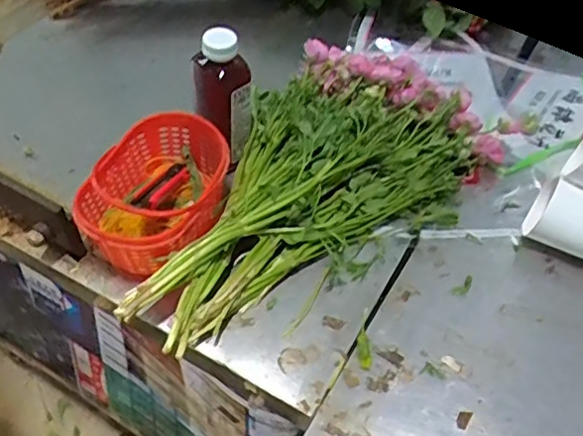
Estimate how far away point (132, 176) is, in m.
0.711
